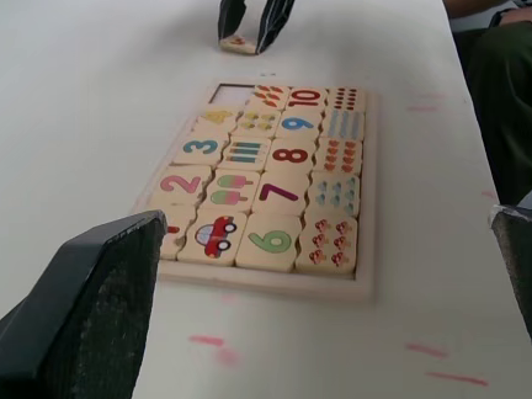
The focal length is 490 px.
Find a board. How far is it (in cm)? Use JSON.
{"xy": [282, 217], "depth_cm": 25.3}
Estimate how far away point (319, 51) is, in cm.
43.3
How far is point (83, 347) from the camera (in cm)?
6.2
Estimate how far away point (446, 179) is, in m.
0.285
